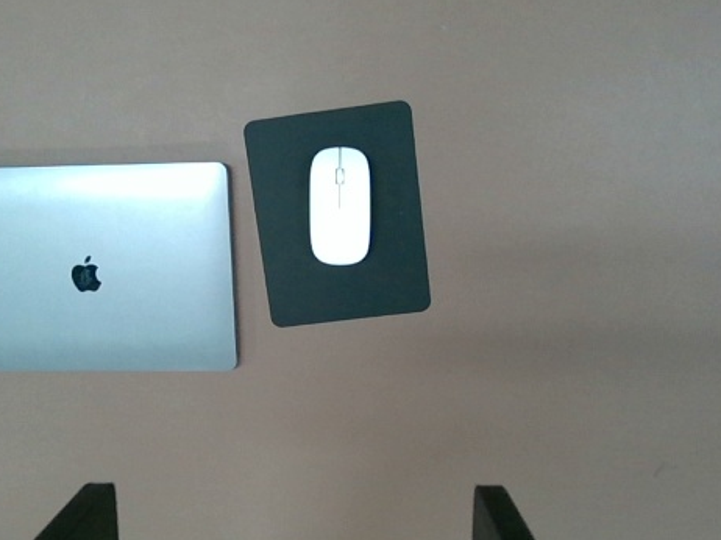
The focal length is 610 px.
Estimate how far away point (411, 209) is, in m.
0.601
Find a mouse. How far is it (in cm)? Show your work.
Pixel: (339, 167)
Opposite edges: (340, 147), (340, 264)
Size in pixels = 264 - 147 = 117 px
True size: about 11.3 cm
Depth = focal length * true size / size in pixels = 610 * 11.3 / 117 = 58.9 cm
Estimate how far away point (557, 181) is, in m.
0.592
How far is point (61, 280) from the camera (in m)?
0.619
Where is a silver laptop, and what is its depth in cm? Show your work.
Pixel: (80, 266)
Opposite edges: (80, 165), (85, 368)
Size in pixels = sqrt((85 - 80)^2 + (368 - 165)^2) = 203 px
True size: about 21.0 cm
Depth = focal length * true size / size in pixels = 610 * 21.0 / 203 = 63.1 cm
